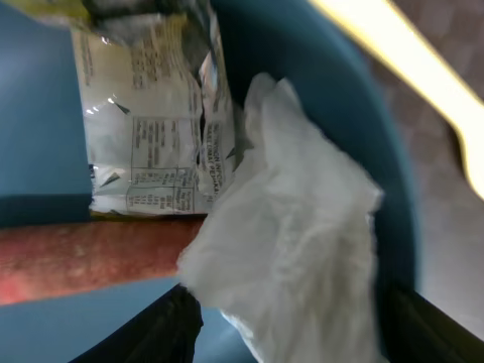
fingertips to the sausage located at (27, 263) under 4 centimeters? no
